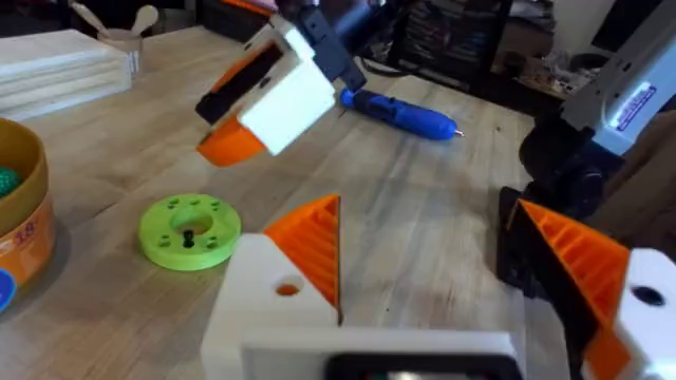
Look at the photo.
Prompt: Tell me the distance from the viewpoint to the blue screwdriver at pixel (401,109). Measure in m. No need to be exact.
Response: 0.68 metres

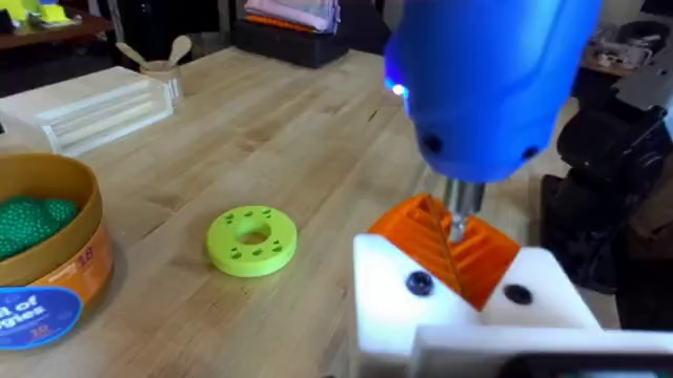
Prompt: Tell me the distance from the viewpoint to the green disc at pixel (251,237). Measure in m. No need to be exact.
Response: 0.41 metres

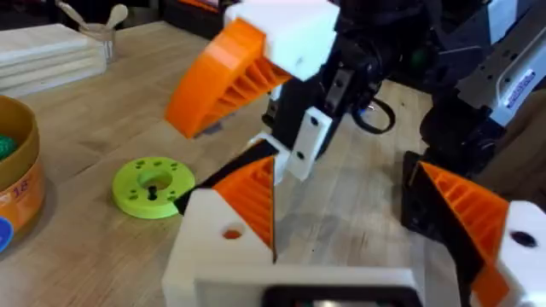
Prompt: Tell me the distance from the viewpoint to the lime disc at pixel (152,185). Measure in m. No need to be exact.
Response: 0.38 metres

